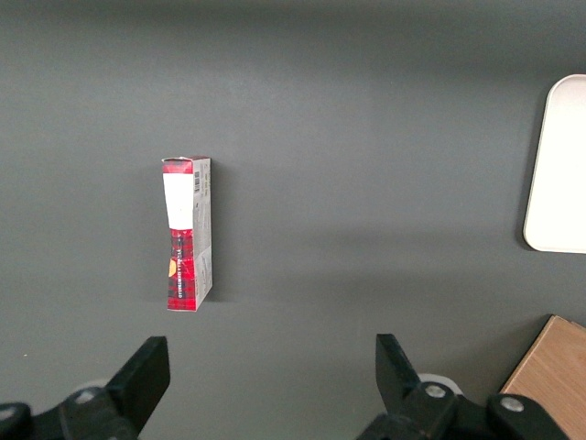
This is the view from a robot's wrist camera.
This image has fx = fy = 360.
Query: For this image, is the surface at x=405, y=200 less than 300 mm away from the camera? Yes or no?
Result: No
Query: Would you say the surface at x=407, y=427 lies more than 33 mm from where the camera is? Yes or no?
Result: Yes
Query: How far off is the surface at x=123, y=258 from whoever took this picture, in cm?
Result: 54.5 cm
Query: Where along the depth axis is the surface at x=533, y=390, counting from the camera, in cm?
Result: 55.4 cm
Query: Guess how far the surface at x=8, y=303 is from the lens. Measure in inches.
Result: 22.0 in
